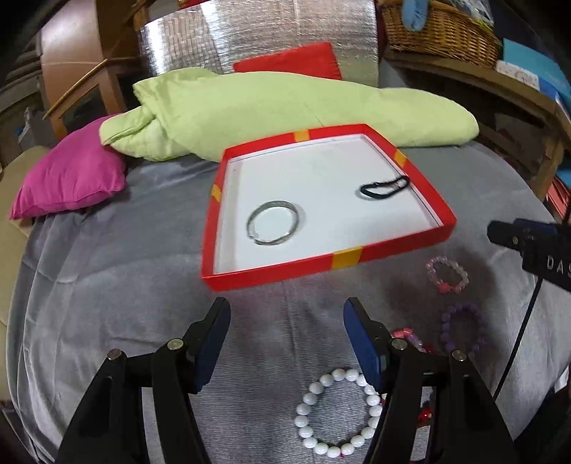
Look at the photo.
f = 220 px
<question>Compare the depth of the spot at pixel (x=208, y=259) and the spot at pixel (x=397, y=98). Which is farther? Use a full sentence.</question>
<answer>Of the spot at pixel (x=208, y=259) and the spot at pixel (x=397, y=98), the more distant from the viewpoint is the spot at pixel (x=397, y=98).</answer>
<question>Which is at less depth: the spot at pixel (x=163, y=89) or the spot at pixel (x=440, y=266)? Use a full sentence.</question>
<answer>Of the spot at pixel (x=163, y=89) and the spot at pixel (x=440, y=266), the lower depth value goes to the spot at pixel (x=440, y=266).</answer>
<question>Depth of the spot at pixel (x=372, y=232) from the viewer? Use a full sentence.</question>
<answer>The distance between the lens and the spot at pixel (x=372, y=232) is 219 mm.</answer>
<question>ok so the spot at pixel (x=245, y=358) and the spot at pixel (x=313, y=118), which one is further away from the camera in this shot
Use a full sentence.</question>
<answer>Of the spot at pixel (x=245, y=358) and the spot at pixel (x=313, y=118), the more distant from the viewpoint is the spot at pixel (x=313, y=118).</answer>
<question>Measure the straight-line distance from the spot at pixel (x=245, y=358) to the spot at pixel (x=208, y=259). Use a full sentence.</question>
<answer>A straight line from the spot at pixel (x=245, y=358) to the spot at pixel (x=208, y=259) would be 109 mm long.</answer>
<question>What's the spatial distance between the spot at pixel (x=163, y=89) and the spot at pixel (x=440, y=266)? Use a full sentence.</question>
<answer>Between the spot at pixel (x=163, y=89) and the spot at pixel (x=440, y=266), the distance is 557 mm.</answer>
